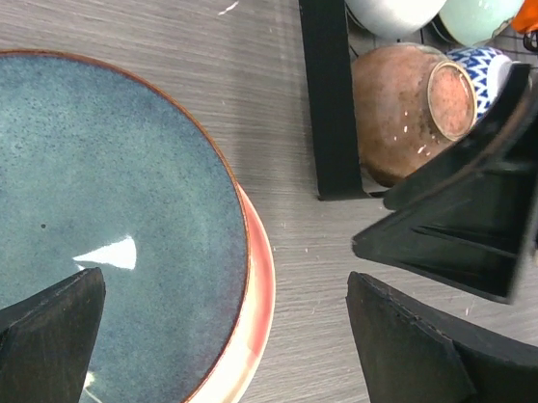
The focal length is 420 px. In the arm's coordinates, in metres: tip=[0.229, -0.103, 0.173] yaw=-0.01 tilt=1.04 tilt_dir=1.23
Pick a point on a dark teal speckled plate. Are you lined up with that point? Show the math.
Dark teal speckled plate: pixel (59, 171)
Where the gripper would land if it went straight down: (135, 271)
Gap right in the picture ≈ -0.044 m
Gap up in the picture ≈ 0.056 m
Picture right, in the arm's axes = (cos(yaw), sin(yaw)) = (cos(-0.01), sin(-0.01)) = (1.000, -0.010)
Picture up, in the arm's axes = (-sin(yaw), cos(yaw)) = (0.010, 1.000)
Move = gap right × picture right + gap up × picture up = -0.044 × (1.000, -0.010) + 0.056 × (0.010, 1.000) = (-0.043, 0.056) m
New position = tip + move = (0.229, -0.103) + (-0.043, 0.056) = (0.186, -0.047) m
Length of the move = √((-0.043)² + 0.056²) = 0.071 m
Lined up (within 0.02 m)? 0.071 ≥ 0.02, so no
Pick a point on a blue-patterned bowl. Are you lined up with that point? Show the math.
Blue-patterned bowl: pixel (485, 62)
Where the gripper would land if it went straight down: (135, 271)
Gap right in the picture ≈ 0.334 m
Gap up in the picture ≈ 0.198 m
Picture right, in the arm's axes = (cos(yaw), sin(yaw)) = (cos(-0.01), sin(-0.01)) = (1.000, -0.010)
Picture up, in the arm's axes = (-sin(yaw), cos(yaw)) = (0.010, 1.000)
Move = gap right × picture right + gap up × picture up = 0.334 × (1.000, -0.010) + 0.198 × (0.010, 1.000) = (0.336, 0.195) m
New position = tip + move = (0.229, -0.103) + (0.336, 0.195) = (0.565, 0.092) m
Length of the move = √(0.336² + 0.195²) = 0.388 m
Lined up (within 0.02 m)? 0.388 ≥ 0.02, so no
